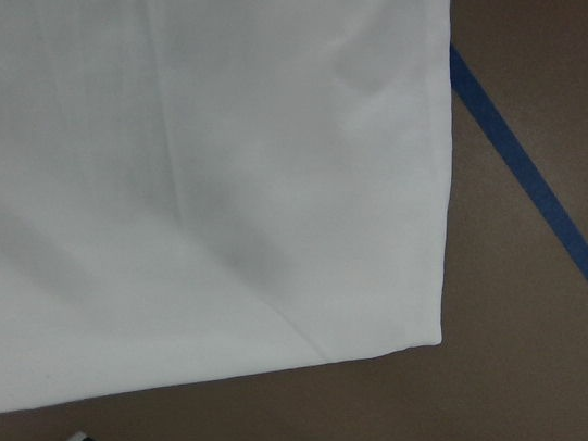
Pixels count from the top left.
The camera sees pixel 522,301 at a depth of 260 mm.
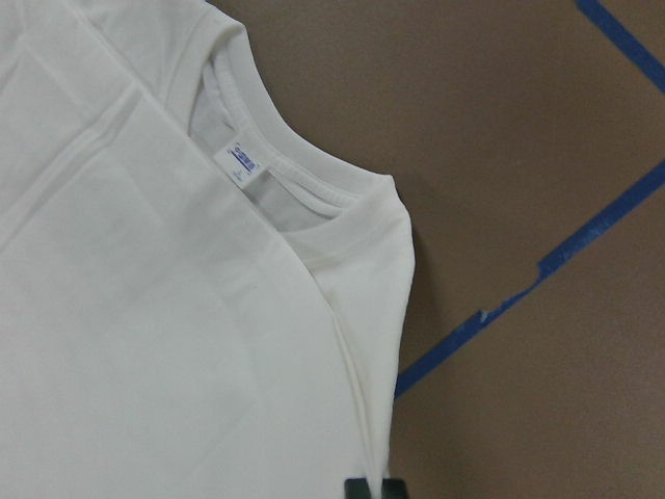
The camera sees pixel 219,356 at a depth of 316 mm.
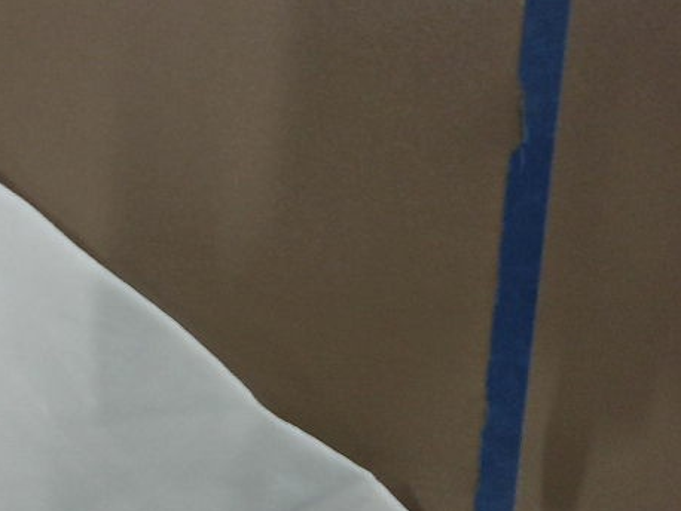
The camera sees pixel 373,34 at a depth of 163 mm.
